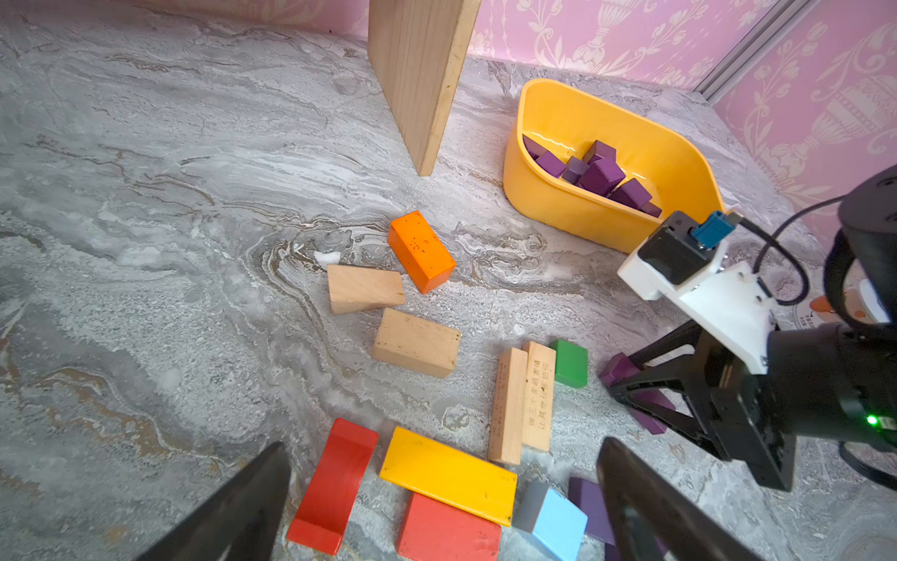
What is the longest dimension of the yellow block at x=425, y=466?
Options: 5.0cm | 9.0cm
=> 9.0cm
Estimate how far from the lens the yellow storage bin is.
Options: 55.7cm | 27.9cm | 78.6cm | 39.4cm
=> 39.4cm
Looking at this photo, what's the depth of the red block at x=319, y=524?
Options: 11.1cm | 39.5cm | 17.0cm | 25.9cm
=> 17.0cm
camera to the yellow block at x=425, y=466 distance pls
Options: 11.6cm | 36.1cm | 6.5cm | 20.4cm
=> 20.4cm
